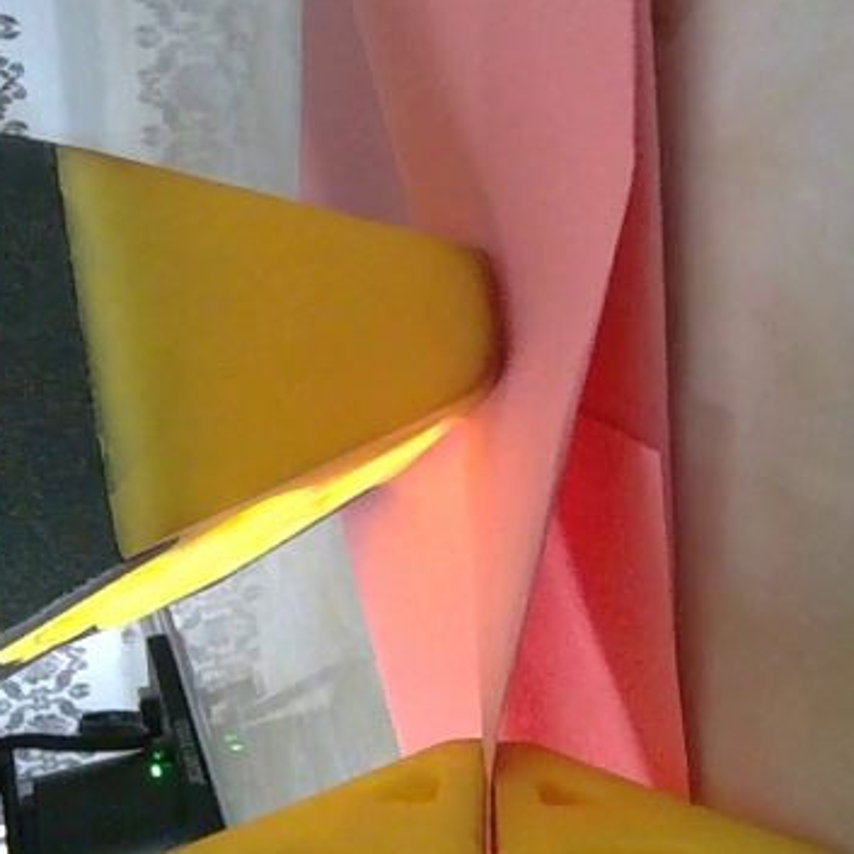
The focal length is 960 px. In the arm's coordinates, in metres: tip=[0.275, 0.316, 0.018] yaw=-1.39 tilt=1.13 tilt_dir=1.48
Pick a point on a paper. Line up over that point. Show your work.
Paper: at (477, 44)
Spot straight below the gripper: (612, 760)
Gap right in the picture ≈ -0.017 m
Gap up in the picture ≈ 0.072 m
Picture right, in the arm's axes = (cos(yaw), sin(yaw)) = (cos(-1.39), sin(-1.39)) = (0.180, -0.984)
Picture up, in the arm's axes = (-sin(yaw), cos(yaw)) = (0.984, 0.180)
Move = gap right × picture right + gap up × picture up = -0.017 × (0.180, -0.984) + 0.072 × (0.984, 0.180) = (0.068, 0.030) m
Goal = tip + move = (0.275, 0.316) + (0.068, 0.030) = (0.343, 0.346) m
Length of the move = √(0.068² + 0.030²) = 0.074 m
Lined up before moving (within 0.02 m)? 0.074 ≥ 0.02, so no
